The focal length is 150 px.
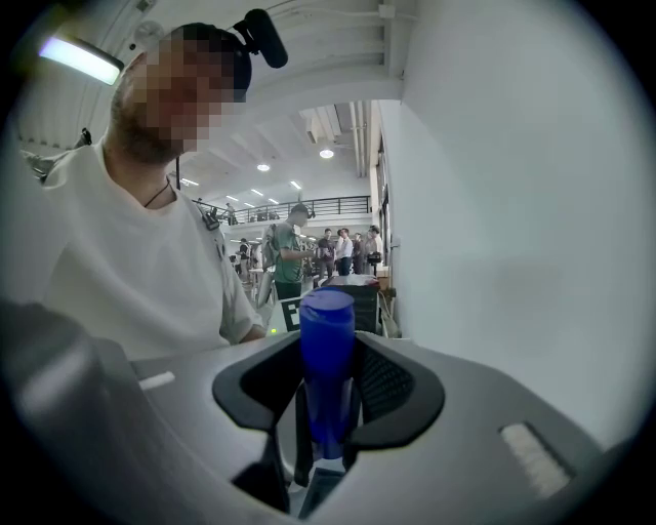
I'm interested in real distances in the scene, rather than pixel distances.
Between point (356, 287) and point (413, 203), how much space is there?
0.810 metres

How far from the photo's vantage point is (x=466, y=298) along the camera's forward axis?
47.4cm

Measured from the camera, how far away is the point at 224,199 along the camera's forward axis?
555.3cm

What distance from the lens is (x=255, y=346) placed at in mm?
75

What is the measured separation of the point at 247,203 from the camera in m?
5.800

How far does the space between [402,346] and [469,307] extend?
0.614 metres

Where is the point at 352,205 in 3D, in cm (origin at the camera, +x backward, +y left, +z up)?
(-556.6, -75.1, 203.3)

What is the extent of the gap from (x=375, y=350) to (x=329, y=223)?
18.855 ft

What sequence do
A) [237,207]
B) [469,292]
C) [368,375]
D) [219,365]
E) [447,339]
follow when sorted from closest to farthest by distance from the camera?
[219,365] < [368,375] < [469,292] < [447,339] < [237,207]

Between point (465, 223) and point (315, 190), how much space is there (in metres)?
5.773

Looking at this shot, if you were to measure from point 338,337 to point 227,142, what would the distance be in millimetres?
5965

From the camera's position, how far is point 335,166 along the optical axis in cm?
502.1

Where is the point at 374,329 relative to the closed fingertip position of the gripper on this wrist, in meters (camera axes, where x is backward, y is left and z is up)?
(-1.116, -0.368, -0.534)

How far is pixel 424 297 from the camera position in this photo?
2.985 ft

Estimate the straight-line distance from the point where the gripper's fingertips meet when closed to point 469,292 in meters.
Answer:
0.632

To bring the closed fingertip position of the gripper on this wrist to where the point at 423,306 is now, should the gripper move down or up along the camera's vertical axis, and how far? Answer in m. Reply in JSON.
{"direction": "down", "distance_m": 0.251}

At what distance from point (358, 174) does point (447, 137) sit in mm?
5347

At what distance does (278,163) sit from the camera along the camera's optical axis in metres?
4.851

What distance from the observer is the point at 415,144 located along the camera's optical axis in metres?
0.865

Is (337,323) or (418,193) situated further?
(418,193)

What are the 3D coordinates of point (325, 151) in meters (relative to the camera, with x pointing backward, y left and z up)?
(-4.540, 0.215, 3.622)

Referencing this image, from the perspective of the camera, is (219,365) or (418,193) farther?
(418,193)

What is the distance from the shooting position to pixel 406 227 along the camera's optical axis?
1.357m

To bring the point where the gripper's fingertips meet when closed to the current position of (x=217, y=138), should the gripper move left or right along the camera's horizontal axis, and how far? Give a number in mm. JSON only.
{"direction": "left", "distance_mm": 3421}

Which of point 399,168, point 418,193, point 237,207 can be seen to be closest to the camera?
point 418,193

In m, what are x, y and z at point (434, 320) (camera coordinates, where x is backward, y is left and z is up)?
(-0.748, -0.573, -0.338)
